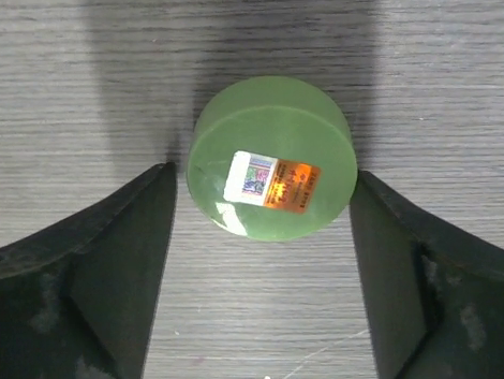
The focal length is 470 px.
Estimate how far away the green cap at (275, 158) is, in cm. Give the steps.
Actual size ≈ 4.6 cm
Opposite edges: (189, 158), (355, 158)
Size in the image = 355 - 189 = 166 px
Depth = focal length * actual size / size in the image = 470 * 4.6 / 166 = 13.0 cm
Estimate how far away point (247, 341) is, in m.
0.205
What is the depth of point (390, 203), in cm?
11.0
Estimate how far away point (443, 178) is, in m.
0.156
